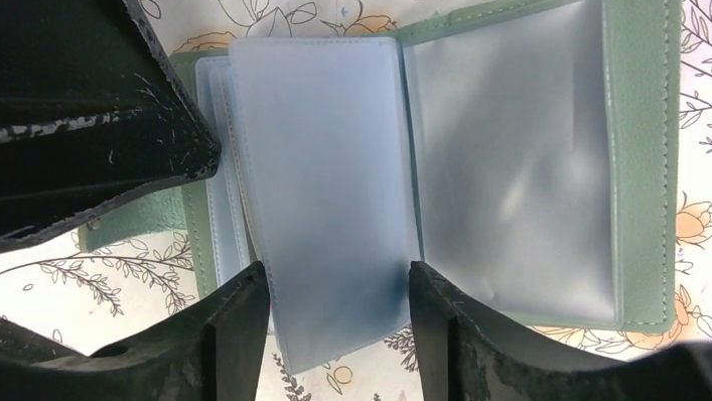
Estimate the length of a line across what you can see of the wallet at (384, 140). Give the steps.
Actual size ≈ 9.8 cm
Endpoints: (373, 36), (404, 325)
Size in pixels = √((404 − 373)² + (325 − 36)²) = 291 px
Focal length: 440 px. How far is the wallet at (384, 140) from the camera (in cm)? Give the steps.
Distance from the camera = focal length × actual size ÷ size in pixels = 440 × 9.8 ÷ 291 = 14.8 cm
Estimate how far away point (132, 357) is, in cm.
7.1
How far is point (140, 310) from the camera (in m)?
0.165
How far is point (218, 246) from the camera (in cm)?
15.6
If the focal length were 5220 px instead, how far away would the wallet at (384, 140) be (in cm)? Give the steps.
Distance from the camera = focal length × actual size ÷ size in pixels = 5220 × 9.8 ÷ 291 = 175.8 cm
